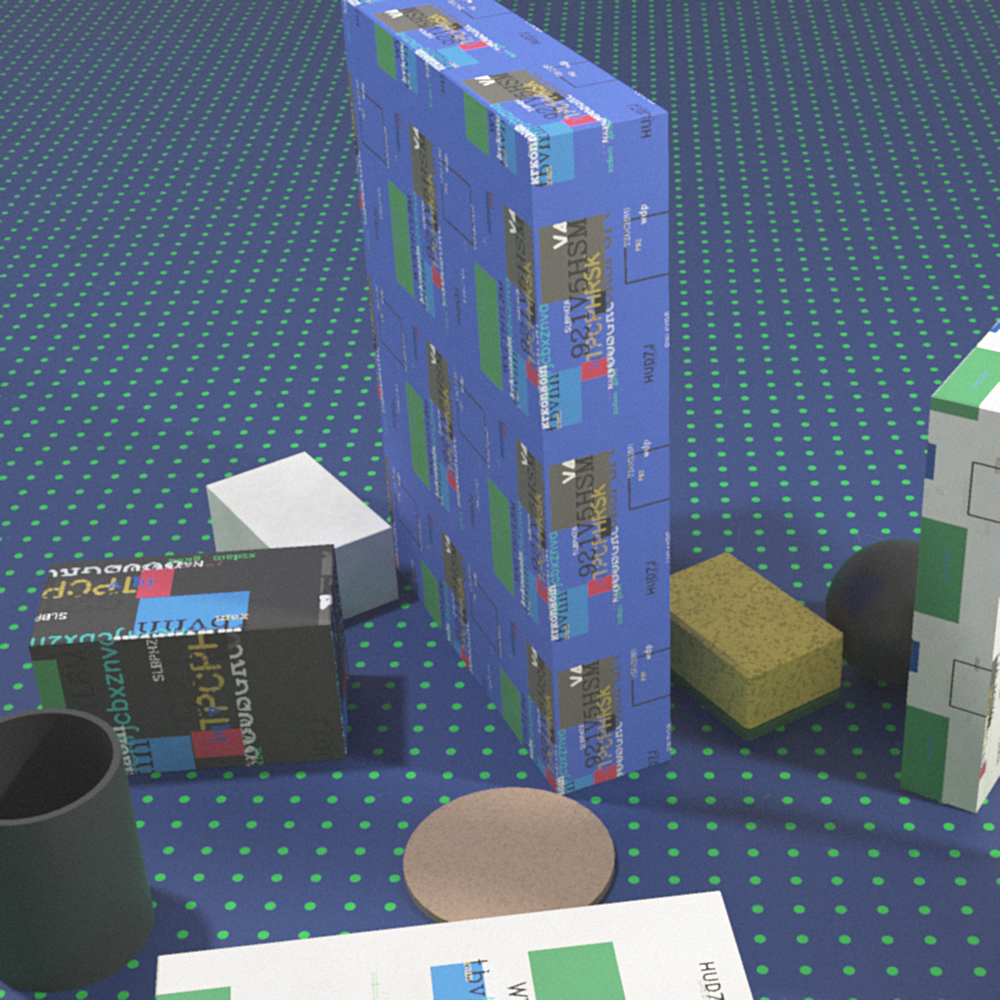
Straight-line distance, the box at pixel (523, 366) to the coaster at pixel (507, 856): 0.208 metres.
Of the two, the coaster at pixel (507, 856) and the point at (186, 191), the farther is the point at (186, 191).
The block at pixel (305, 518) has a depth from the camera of 0.936 metres.
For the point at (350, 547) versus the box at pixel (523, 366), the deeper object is the point at (350, 547).
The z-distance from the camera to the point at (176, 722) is 0.825 metres.
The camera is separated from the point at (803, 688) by 0.840 metres.
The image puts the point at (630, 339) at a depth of 0.712 metres.
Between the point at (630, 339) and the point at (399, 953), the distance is 0.245 metres.
